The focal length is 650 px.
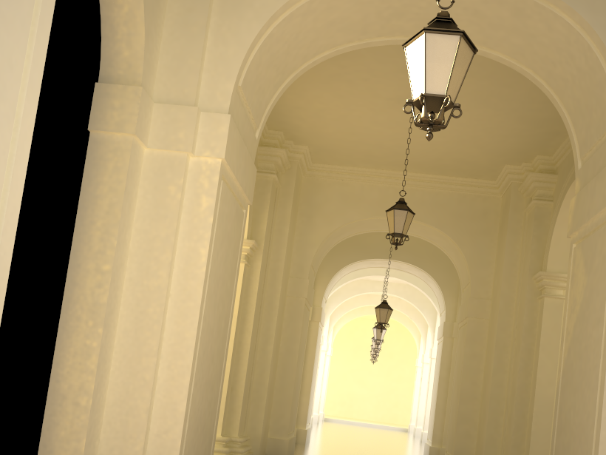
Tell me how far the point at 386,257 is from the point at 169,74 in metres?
13.4

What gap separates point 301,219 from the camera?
14858 millimetres

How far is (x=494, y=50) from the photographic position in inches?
299

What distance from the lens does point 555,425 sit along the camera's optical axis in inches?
257

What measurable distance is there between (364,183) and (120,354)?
991 centimetres

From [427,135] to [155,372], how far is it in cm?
312

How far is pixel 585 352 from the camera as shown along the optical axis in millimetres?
5979

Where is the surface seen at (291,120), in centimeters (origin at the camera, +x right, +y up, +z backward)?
(-21, 200, -1284)

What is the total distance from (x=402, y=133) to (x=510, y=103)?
2.30 meters

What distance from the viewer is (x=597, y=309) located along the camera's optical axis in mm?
5865

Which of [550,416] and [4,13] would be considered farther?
[550,416]

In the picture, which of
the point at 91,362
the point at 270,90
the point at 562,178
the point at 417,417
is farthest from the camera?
the point at 417,417

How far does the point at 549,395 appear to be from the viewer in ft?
37.3

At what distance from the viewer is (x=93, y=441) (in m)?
5.42

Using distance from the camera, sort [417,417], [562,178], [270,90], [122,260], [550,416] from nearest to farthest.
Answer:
[122,260], [270,90], [550,416], [562,178], [417,417]

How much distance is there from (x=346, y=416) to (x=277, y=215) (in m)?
28.1

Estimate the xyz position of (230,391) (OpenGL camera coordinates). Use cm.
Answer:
(-141, -315, -1222)

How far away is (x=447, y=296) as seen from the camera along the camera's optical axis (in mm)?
18544

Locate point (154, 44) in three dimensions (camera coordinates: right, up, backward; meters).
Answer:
(-1.35, 1.63, -6.28)

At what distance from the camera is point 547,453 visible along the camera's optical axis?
36.4 feet

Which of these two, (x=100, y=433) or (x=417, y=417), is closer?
(x=100, y=433)

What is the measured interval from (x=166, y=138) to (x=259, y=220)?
274 inches

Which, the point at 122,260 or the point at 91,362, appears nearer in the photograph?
the point at 91,362
